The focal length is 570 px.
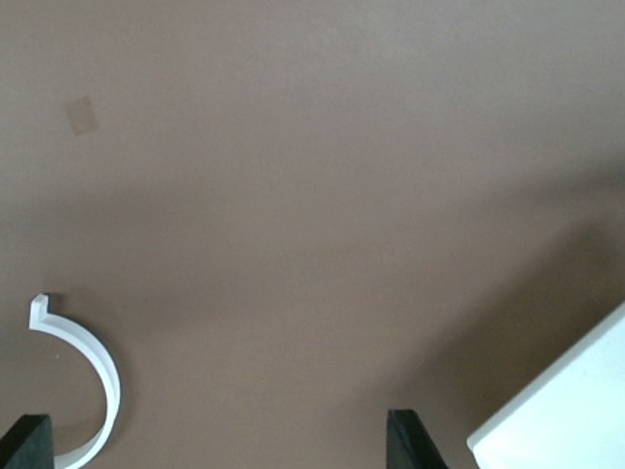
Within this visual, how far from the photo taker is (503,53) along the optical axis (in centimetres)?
50.8

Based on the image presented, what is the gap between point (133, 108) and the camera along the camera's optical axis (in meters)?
0.474

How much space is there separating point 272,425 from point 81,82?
0.366m

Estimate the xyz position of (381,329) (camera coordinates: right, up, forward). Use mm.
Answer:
(64, -90, 549)

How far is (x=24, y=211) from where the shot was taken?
0.481 metres

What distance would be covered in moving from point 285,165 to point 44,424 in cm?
38.1

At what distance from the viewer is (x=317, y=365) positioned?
21.63 inches

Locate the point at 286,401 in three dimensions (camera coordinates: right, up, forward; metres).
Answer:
(-0.026, -0.161, 0.554)

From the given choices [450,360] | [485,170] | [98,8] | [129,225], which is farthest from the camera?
[450,360]

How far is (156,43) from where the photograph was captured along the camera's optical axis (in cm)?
46.5

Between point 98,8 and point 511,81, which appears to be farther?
point 511,81

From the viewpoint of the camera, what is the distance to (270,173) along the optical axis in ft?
1.650

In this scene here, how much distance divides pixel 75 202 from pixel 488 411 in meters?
0.445

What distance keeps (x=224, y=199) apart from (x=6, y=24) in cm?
23.6

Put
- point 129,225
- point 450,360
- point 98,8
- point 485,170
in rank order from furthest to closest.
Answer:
point 450,360
point 485,170
point 129,225
point 98,8

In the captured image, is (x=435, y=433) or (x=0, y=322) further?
(x=435, y=433)

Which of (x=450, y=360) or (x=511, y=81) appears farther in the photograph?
(x=450, y=360)

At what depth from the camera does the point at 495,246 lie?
546 mm

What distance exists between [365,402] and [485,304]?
5.85 inches

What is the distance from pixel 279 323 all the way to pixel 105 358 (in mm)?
164

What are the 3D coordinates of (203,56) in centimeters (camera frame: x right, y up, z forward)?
(-9.3, 15.3, 47.3)

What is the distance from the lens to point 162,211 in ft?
1.632

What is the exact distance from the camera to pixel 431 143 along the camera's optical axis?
1.696ft
